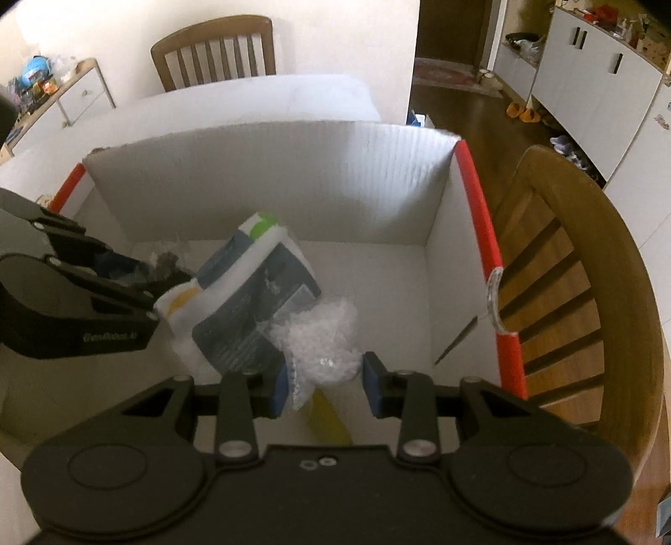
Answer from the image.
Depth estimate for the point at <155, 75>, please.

35.1 in

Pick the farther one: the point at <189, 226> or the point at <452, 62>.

the point at <452, 62>

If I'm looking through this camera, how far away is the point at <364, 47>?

35.5 in

